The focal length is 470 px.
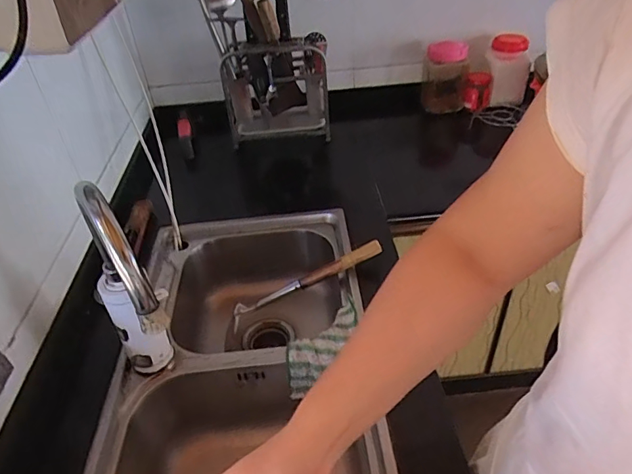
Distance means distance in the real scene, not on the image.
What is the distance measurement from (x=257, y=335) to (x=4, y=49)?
69.1cm

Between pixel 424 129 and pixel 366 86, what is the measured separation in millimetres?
214

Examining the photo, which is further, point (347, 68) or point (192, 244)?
point (347, 68)

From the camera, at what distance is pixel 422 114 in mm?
1389

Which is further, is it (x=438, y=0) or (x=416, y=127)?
(x=416, y=127)

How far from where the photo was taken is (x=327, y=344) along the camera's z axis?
2.423 ft

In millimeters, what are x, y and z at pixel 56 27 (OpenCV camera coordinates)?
(-242, -195, 435)

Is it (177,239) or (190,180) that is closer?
(177,239)

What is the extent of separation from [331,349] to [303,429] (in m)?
0.367

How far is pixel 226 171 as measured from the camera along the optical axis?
125.2 centimetres

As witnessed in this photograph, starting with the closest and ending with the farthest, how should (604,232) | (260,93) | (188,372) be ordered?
(604,232), (188,372), (260,93)

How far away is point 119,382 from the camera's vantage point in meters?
0.695

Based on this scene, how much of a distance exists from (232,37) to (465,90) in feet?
2.039

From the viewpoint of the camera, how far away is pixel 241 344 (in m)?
0.975

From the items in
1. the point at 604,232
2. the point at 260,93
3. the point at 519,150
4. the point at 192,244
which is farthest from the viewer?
the point at 260,93

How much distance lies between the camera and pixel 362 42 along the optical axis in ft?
4.318

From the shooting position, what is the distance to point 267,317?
100.4 cm

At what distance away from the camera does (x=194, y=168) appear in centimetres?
121.8

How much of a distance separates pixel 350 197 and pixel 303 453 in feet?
3.516

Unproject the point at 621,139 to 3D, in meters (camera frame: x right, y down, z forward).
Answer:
(0.160, -0.051, 0.244)

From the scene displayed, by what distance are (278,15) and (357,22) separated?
297 millimetres

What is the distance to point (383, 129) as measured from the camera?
4.542 feet

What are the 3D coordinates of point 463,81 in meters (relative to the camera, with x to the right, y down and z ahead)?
(0.400, -0.424, 1.265)
